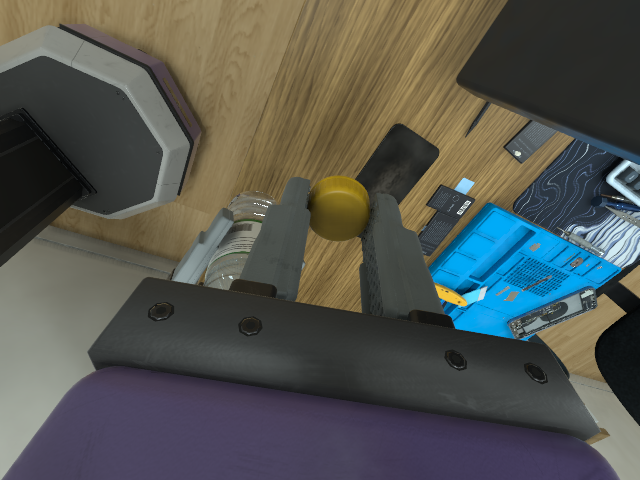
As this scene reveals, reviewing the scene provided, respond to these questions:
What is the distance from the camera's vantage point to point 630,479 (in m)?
1.718

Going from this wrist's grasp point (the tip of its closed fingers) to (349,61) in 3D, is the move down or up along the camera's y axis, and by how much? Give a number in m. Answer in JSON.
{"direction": "up", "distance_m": 0.165}

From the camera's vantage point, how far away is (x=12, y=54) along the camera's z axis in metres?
0.694

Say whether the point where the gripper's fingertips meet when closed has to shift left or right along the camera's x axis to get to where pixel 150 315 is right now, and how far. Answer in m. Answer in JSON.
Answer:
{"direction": "left", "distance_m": 0.042}

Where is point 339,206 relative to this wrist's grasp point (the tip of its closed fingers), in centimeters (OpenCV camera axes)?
(0.0, 0.0, -1.2)

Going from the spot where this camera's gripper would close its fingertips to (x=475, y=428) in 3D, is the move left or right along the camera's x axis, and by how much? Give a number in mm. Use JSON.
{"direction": "right", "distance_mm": 18}

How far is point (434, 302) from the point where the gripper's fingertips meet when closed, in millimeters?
76

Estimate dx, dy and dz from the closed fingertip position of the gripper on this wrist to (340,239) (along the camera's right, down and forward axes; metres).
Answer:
(0.001, 0.015, -0.002)

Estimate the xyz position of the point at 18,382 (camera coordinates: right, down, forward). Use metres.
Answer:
(-0.815, 0.385, 0.816)

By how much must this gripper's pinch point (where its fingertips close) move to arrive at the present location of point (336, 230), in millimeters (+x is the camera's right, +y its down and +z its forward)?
(-1, 10, -5)

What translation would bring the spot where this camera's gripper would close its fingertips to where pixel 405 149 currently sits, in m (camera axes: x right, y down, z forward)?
(0.094, -0.094, 0.211)

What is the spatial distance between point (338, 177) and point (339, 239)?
0.030m

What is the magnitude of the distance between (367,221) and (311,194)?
0.030m

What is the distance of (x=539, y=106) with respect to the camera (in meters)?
0.146

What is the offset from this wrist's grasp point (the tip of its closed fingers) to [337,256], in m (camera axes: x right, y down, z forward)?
(0.018, 0.040, 0.304)

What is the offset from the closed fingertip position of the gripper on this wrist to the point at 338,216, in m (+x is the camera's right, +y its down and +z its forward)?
(0.000, 0.004, -0.009)

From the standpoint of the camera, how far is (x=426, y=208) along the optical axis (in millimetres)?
419

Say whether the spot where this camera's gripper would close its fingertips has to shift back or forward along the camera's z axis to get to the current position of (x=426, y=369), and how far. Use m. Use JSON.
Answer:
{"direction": "back", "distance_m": 0.092}

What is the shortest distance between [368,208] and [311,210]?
27 mm

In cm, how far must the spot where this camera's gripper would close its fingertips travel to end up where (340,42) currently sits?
22.8
